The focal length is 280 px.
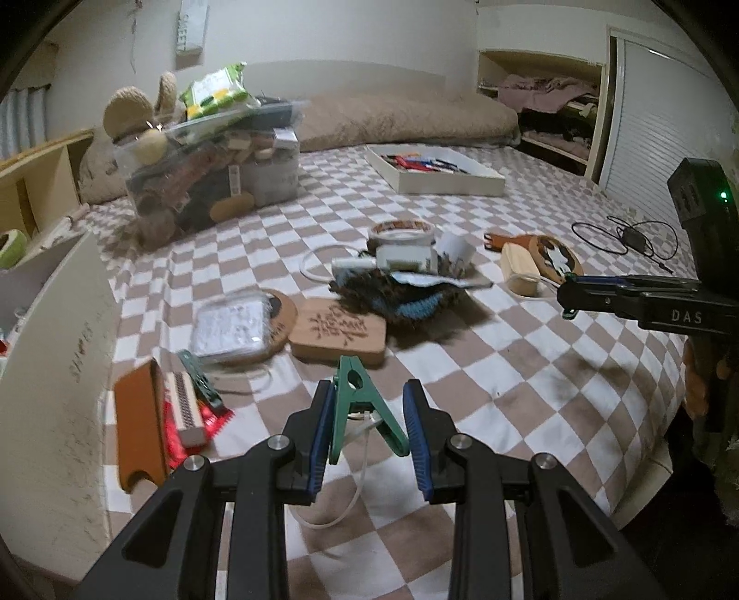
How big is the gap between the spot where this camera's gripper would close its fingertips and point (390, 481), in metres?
0.065

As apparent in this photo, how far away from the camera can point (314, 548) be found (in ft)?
0.370

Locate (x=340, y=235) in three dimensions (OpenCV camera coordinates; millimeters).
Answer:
(-37, -115, 384)

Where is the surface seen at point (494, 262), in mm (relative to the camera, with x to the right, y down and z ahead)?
(167, -72, 341)

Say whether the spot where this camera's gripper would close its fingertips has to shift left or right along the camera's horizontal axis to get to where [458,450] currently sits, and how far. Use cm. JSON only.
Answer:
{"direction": "right", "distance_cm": 2.7}

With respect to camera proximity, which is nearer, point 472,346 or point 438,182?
point 472,346

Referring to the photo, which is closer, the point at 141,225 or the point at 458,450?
the point at 458,450

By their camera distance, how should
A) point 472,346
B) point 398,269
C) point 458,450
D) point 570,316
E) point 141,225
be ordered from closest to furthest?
point 458,450 → point 570,316 → point 472,346 → point 398,269 → point 141,225

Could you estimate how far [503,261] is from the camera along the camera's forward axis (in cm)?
32.3

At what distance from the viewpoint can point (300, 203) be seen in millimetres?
487

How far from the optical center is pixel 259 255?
34.8 centimetres

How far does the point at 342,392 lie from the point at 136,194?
1.603 feet

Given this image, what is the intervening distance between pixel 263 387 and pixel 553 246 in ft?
1.299

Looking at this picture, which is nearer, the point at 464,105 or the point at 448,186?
the point at 448,186

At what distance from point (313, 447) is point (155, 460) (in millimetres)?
139

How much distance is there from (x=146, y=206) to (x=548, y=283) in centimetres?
61.2

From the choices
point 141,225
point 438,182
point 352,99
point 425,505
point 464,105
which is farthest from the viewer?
point 464,105

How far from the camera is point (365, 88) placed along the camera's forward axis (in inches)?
40.37

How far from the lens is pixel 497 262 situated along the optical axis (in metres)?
0.341

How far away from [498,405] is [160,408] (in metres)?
0.246

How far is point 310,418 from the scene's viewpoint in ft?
0.303

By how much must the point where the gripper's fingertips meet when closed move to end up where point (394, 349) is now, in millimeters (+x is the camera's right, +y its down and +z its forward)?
(23, -9, 102)

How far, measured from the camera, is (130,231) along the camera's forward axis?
415 millimetres

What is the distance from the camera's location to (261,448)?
0.074m

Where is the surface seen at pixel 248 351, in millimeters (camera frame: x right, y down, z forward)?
(-93, 27, 209)

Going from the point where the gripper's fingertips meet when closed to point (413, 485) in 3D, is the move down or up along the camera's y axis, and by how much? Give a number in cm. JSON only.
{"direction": "down", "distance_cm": 6.4}

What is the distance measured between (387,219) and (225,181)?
293 mm
